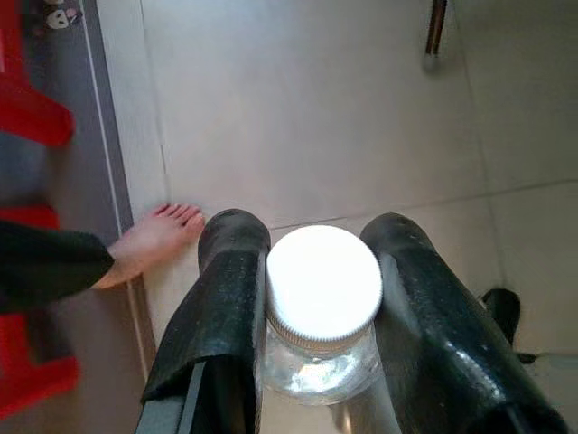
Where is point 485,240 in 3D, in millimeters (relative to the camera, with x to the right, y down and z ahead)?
(351, 47, 664)

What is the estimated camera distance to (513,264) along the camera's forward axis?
661 mm

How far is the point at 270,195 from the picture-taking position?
681 mm

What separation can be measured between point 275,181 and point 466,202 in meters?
0.35

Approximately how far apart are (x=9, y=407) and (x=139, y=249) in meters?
0.32

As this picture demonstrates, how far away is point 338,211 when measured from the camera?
2.207ft

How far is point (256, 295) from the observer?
6.5 centimetres

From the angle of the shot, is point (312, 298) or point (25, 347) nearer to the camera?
point (312, 298)

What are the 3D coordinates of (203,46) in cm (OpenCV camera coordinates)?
(-17.4, -32.9, 70.9)

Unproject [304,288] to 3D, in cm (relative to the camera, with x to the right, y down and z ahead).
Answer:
(0.3, 1.6, 7.7)

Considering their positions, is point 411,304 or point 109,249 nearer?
point 411,304

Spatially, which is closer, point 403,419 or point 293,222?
point 403,419

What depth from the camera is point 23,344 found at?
621 mm

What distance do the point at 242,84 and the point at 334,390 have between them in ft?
2.22

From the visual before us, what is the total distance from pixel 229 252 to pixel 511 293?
0.72 meters

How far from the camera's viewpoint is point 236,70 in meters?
0.70

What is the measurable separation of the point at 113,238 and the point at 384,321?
0.70 meters

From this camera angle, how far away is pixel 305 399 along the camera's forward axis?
0.348 feet

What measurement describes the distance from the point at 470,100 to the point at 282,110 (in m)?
0.35

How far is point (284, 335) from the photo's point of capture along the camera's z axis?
79 mm

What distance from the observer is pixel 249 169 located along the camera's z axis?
2.251 ft
